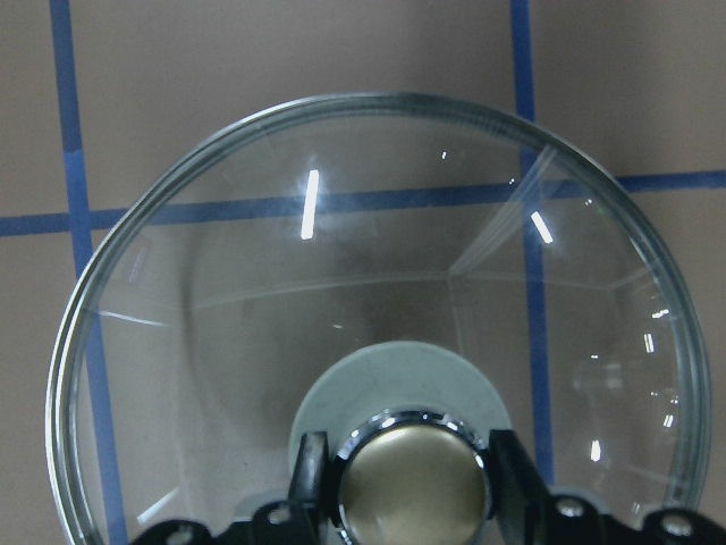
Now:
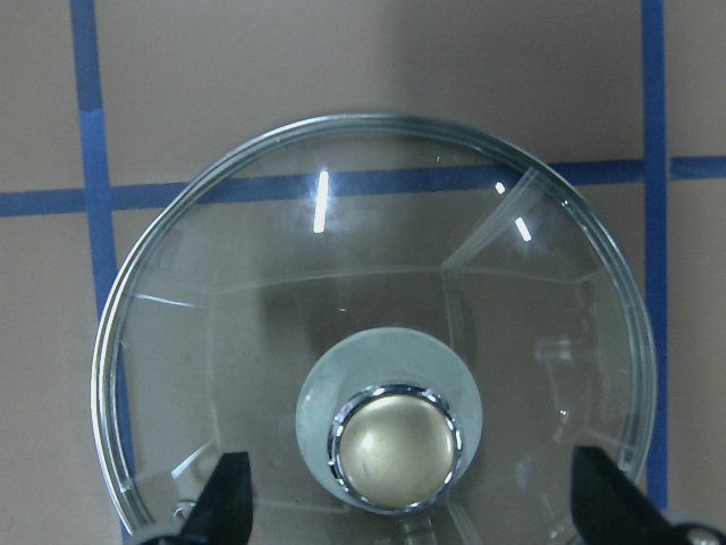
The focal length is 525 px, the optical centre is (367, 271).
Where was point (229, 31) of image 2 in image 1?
[183, 86]
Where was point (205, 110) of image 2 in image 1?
[165, 149]
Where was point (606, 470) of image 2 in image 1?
on the gripper
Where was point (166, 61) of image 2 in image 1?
[132, 111]
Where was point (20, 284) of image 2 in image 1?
[18, 290]
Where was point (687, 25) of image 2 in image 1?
[554, 76]
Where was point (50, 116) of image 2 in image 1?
[40, 155]
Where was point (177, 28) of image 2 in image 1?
[141, 85]
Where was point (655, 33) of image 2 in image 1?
[527, 83]
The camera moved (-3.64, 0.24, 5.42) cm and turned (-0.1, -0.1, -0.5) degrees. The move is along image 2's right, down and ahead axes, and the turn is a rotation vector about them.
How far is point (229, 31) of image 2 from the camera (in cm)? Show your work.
In image 1: (183, 86)
Lens distortion: small
Without the rotation = (183, 86) rotated by (0.1, 0.1, 0.5) degrees = (186, 83)
Parallax in y = 83 - 31 = 52 px
Pixels from centre = 83 - 271 = -188 px
Depth = (focal length * move down - pixels from centre * move ahead) / parallax = (525 * 0.24 - (-188) * 5.42) / 52 = (126 - (-1018.96)) / 52 = 1144.96 / 52 = 22.0 cm
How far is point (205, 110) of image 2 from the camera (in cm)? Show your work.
In image 1: (165, 149)
Lens distortion: small
Without the rotation = (165, 149) rotated by (0.1, 0.1, 0.5) degrees = (167, 146)
Parallax in x = 167 - 205 = -38 px
Pixels from centre = 167 - 367 = -200 px
Depth = (focal length * move right - pixels from centre * move ahead) / parallax = (525 * (-3.64) - (-200) * 5.42) / (-38) = (-1911 - (-1084)) / (-38) = -827 / (-38) = 21.8 cm
